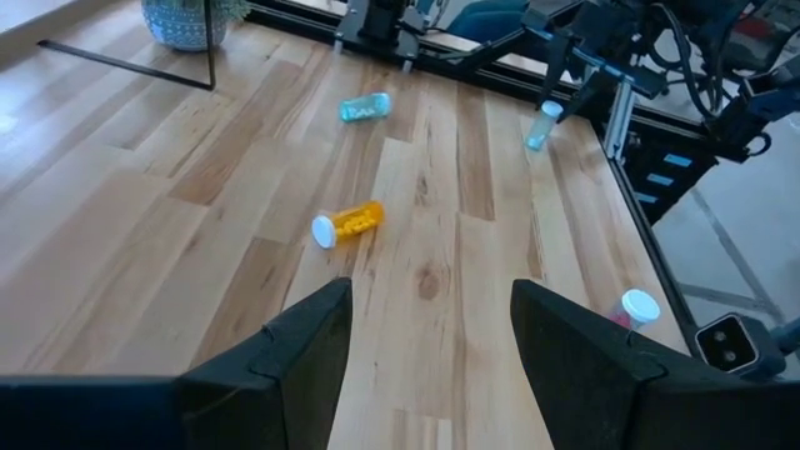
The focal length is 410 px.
Would it be wrong to deny that the orange bottle @ column 338, row 226 is to the left of the white cap @ column 640, row 305, from the camera's perspective?
(A) yes
(B) no
A
Numbering the items starting from the image's right edge, which gets number 1, the orange bottle @ column 338, row 226 or the white cap @ column 640, row 305?
(A) the orange bottle
(B) the white cap
B
Would a depth camera at this viewpoint give the white cap @ column 640, row 305 a lesser depth reading than the light blue bottle @ column 370, row 106?
(A) no
(B) yes
B
